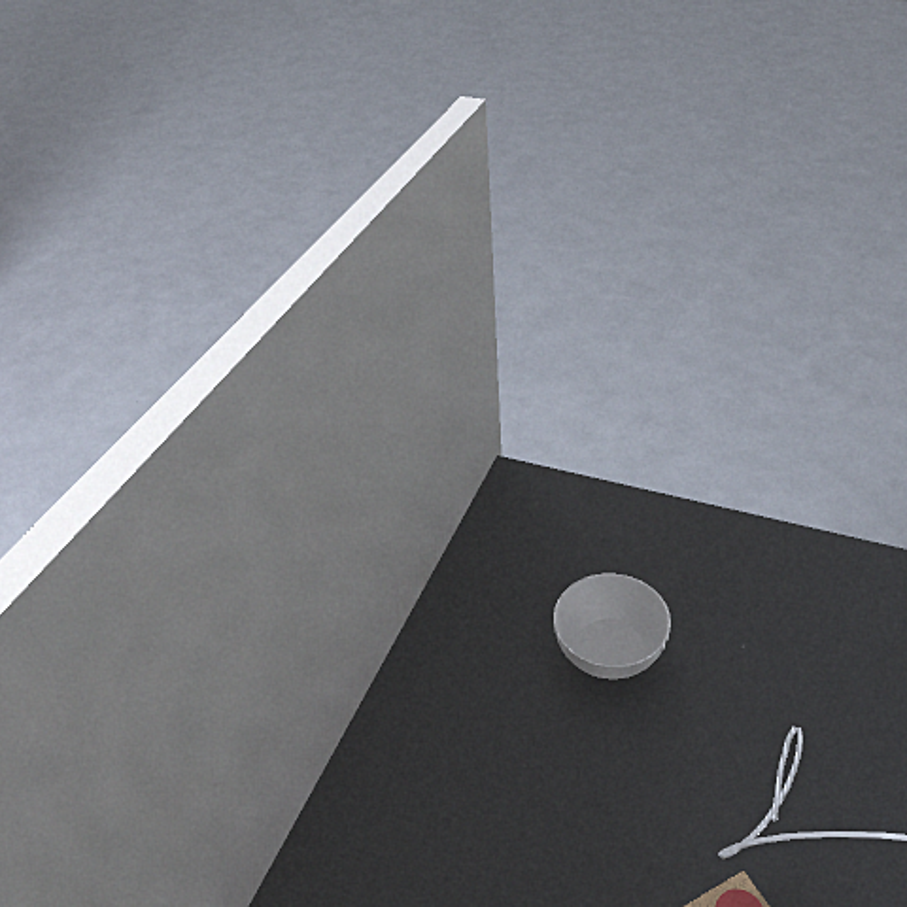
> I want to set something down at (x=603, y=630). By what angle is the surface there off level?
Approx. 1 degree.
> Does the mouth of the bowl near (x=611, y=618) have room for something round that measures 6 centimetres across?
Yep.
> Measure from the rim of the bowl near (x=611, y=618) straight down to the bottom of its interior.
Approx. 4 centimetres.
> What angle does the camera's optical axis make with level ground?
Approx. 42 degrees.
